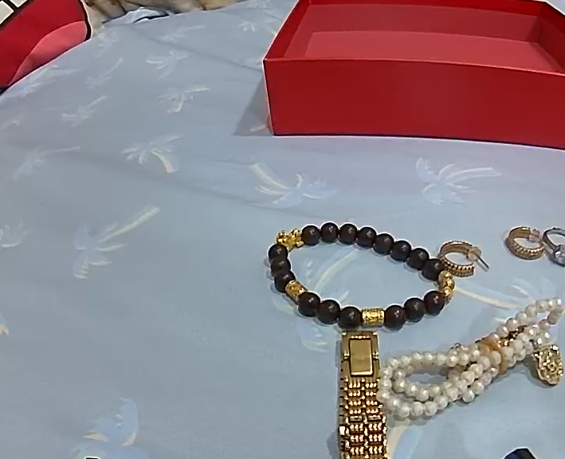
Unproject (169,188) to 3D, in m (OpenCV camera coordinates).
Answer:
(-0.060, -0.023, 0.256)

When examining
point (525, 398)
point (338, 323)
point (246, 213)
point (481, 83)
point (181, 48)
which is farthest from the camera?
point (181, 48)

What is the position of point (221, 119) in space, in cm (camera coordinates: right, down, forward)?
(-4.1, -7.5, 32.5)

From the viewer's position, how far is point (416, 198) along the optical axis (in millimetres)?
229

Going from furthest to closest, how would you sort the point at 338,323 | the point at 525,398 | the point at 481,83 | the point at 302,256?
the point at 481,83, the point at 302,256, the point at 338,323, the point at 525,398

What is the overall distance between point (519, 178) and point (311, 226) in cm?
12.0

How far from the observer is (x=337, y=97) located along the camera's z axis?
27.3 cm

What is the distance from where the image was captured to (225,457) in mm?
131

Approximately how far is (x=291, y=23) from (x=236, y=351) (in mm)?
282

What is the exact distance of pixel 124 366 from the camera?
16.3cm

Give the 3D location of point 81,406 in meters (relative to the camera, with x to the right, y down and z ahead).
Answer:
(-0.070, 0.058, 0.150)

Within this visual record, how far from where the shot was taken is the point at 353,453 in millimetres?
122

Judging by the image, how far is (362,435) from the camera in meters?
0.13

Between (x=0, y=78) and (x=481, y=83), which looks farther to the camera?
(x=0, y=78)

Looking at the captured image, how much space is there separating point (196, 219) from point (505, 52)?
0.35m

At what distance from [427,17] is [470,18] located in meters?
0.04

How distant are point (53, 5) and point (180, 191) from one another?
1.379 feet

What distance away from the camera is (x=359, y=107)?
0.27 metres

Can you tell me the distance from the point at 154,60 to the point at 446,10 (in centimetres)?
28.3

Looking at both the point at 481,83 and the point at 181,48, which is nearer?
the point at 481,83

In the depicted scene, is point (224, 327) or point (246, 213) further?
point (246, 213)

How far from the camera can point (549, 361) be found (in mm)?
139

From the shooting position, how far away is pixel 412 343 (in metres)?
0.16
